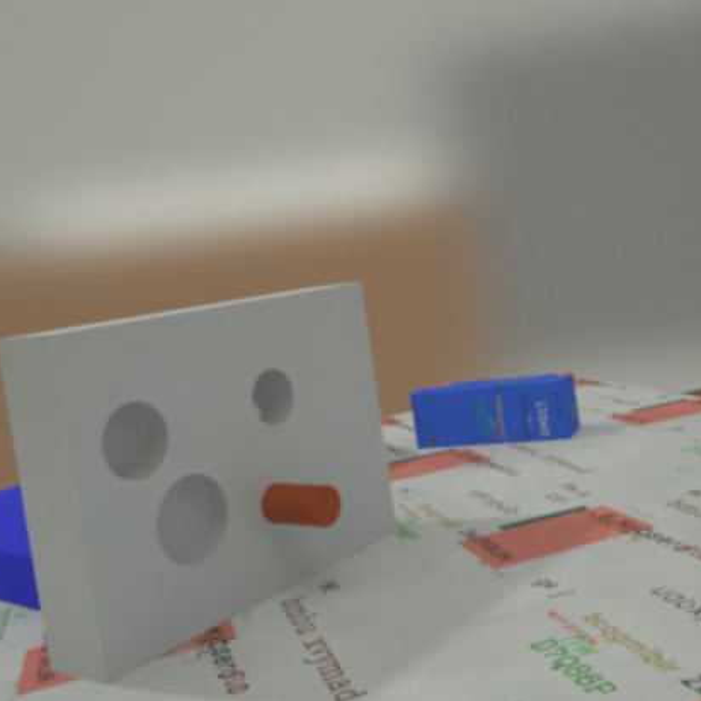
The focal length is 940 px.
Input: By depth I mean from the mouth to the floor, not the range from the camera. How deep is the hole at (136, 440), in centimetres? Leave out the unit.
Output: 1.3
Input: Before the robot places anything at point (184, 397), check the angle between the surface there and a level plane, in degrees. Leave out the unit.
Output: 90
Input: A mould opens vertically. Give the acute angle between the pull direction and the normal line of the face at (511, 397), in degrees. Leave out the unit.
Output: 90
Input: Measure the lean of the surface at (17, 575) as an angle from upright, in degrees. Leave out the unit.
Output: 0
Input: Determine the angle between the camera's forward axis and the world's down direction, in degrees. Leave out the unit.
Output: 85
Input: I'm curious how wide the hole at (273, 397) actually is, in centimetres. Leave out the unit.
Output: 2.4
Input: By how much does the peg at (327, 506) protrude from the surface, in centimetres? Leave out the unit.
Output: 2.9
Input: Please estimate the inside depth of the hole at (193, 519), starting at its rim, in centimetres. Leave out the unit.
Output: 1.0
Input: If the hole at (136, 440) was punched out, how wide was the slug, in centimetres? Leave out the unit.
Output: 2.9
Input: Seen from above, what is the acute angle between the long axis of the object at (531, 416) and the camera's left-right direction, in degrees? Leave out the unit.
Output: 25
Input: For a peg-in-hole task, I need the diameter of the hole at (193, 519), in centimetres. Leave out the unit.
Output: 3.5
